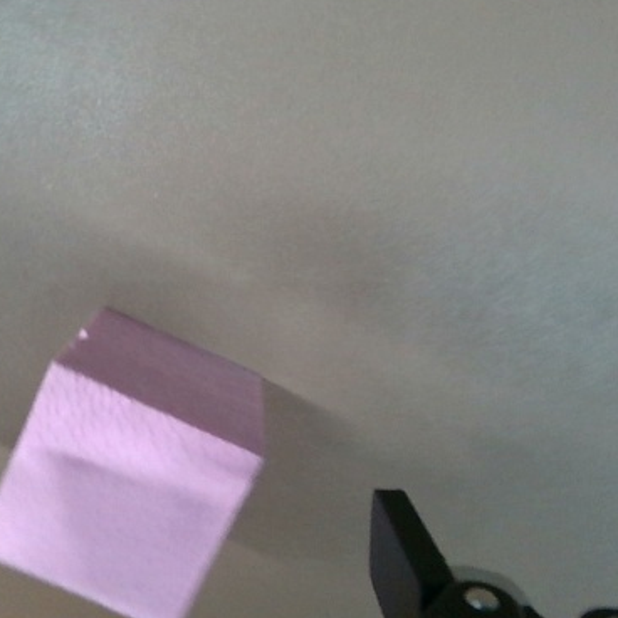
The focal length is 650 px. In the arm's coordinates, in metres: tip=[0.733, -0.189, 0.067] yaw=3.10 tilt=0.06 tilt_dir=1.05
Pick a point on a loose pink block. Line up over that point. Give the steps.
Loose pink block: at (131, 492)
Where the gripper would land: (184, 506)
Error right in the image ≈ -0.014 m
Error up in the image ≈ 0.004 m
Image right, in the arm's axes = (cos(yaw), sin(yaw)) = (cos(3.10), sin(3.10)) = (-0.999, 0.042)
Image up, in the arm's axes = (-sin(yaw), cos(yaw)) = (-0.042, -0.999)
Move = error right × image right + error up × image up = -0.014 × (-0.999, 0.042) + 0.004 × (-0.042, -0.999) = (0.014, -0.005) m
Goal = tip + move = (0.733, -0.189) + (0.014, -0.005) = (0.747, -0.194) m
Distance to move = √(0.014² + (-0.005)²) = 0.015 m
Lined up before the move (within 0.02 m)? 0.015 < 0.02, so yes
